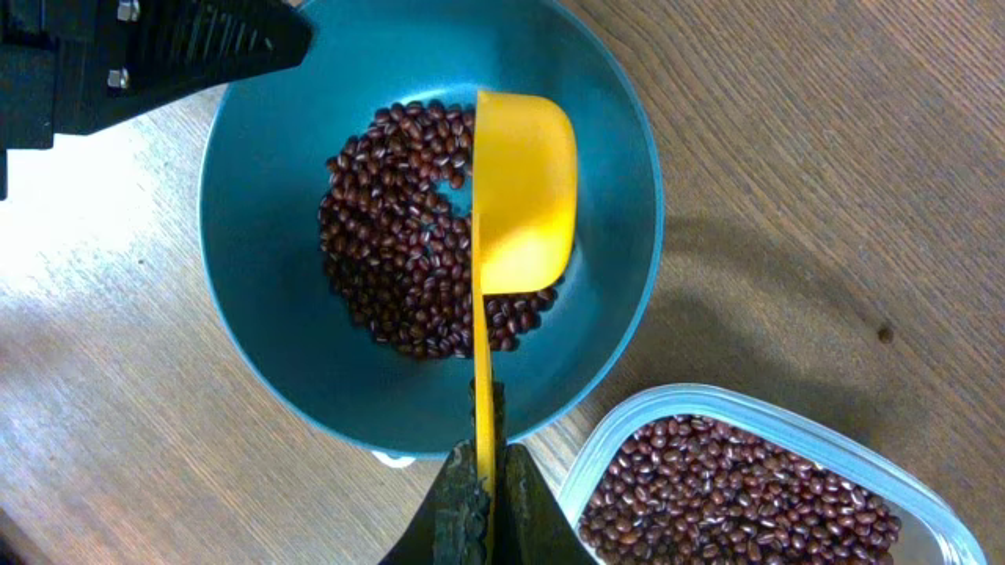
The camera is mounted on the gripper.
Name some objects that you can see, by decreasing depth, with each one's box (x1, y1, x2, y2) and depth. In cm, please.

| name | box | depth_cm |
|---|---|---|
| blue bowl | [199, 0, 663, 457] | 21.1 |
| white plastic container | [559, 385, 986, 565] | 19.6 |

